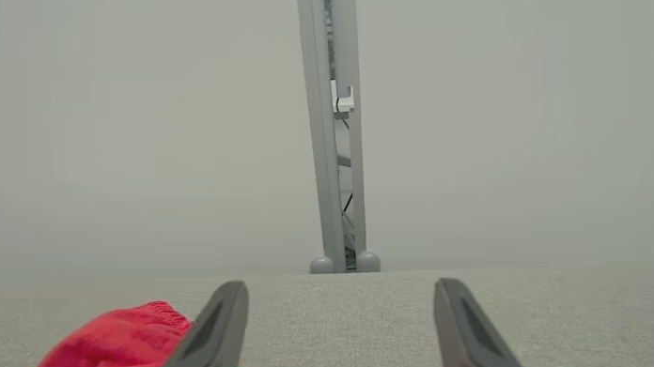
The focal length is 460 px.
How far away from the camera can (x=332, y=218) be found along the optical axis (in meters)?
0.74

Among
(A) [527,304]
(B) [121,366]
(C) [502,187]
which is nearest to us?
(B) [121,366]

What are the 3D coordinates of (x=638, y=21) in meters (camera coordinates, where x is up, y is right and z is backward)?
(0.207, 0.397, -0.611)

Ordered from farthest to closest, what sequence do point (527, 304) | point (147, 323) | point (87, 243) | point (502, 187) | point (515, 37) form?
1. point (87, 243)
2. point (502, 187)
3. point (515, 37)
4. point (527, 304)
5. point (147, 323)

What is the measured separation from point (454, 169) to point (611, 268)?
29.3 cm

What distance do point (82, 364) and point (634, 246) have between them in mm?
782

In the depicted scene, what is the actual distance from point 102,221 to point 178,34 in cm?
32.0

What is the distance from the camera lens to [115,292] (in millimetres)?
450

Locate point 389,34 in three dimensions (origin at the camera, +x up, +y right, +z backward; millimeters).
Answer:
(195, 82, -646)

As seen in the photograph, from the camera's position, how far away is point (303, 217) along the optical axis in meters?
0.73

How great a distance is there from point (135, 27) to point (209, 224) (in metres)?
0.29

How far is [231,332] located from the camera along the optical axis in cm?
8.9

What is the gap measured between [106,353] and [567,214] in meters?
0.69

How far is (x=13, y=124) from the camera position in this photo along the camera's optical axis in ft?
2.32

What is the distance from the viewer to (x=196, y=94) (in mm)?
680

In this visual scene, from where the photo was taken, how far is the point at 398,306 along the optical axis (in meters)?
0.38

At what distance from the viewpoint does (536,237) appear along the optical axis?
719 millimetres

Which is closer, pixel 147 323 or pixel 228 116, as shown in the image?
pixel 147 323

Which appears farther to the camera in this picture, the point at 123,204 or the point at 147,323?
the point at 123,204

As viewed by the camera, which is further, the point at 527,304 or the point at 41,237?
the point at 41,237

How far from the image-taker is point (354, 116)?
27.02 inches

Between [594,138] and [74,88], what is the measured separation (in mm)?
740

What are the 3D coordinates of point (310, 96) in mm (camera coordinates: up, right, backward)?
(120, -24, -676)
